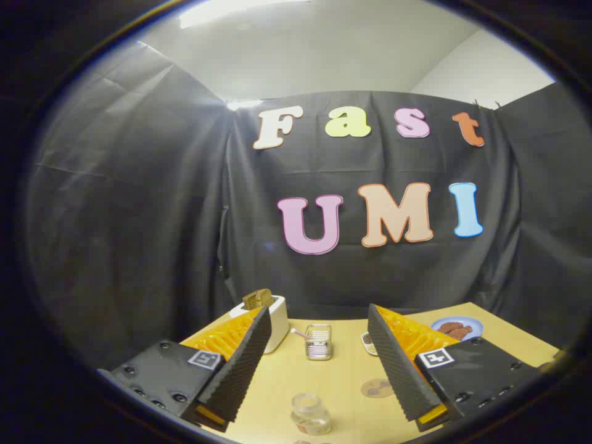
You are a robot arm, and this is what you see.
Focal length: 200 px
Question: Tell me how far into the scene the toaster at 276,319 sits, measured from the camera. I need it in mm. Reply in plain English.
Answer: The toaster at 276,319 lies at roughly 539 mm from the camera.

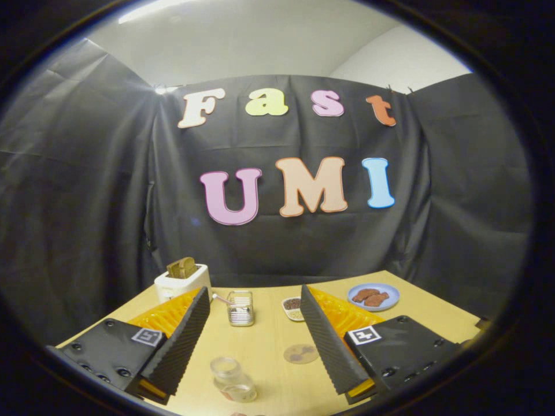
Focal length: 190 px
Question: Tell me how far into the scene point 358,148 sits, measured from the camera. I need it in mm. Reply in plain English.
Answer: Point 358,148 lies at roughly 982 mm from the camera.

